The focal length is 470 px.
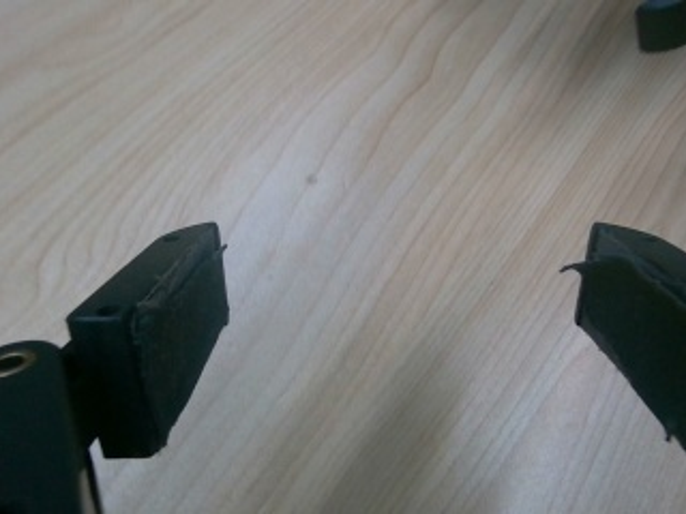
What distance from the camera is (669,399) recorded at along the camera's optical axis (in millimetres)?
72

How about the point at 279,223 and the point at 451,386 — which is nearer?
the point at 451,386

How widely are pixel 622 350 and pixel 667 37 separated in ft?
0.359

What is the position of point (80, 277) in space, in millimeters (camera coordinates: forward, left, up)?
(153, 84, -7)

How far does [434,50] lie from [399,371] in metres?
0.144

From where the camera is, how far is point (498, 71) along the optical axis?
0.198 meters

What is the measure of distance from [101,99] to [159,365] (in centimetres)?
15.3

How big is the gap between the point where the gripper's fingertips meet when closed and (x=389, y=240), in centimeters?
4.9

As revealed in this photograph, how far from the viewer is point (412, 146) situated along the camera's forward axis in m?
0.178

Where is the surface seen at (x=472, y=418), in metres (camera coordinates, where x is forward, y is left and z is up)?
(0.133, -0.038, -0.047)

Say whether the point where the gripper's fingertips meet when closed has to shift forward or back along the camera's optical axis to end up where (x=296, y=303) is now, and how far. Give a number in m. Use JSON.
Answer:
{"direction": "forward", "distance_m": 0.037}

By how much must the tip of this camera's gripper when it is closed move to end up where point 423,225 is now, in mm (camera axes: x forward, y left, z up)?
(50, -12, 17)

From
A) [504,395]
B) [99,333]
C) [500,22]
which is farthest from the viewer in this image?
[500,22]

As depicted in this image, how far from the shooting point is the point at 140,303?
7.2 centimetres

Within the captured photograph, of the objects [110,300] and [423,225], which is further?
[423,225]

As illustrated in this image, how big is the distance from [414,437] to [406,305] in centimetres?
4.0

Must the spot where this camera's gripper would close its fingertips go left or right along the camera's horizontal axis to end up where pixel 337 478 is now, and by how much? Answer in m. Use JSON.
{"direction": "left", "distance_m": 0.018}

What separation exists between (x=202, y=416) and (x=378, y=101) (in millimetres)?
133

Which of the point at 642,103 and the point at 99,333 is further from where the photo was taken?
the point at 642,103

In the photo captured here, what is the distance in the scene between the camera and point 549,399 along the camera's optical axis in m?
0.135

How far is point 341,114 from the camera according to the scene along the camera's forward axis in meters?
0.185

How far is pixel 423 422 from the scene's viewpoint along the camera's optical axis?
133 millimetres

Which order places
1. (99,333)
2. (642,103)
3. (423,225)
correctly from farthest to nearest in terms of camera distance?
(642,103), (423,225), (99,333)

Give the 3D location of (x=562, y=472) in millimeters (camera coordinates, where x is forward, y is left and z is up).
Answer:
(126, -62, -60)

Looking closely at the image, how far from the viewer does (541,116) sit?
18.6 cm

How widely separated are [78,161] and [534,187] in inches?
6.63

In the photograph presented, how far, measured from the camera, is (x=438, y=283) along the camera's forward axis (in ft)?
0.500
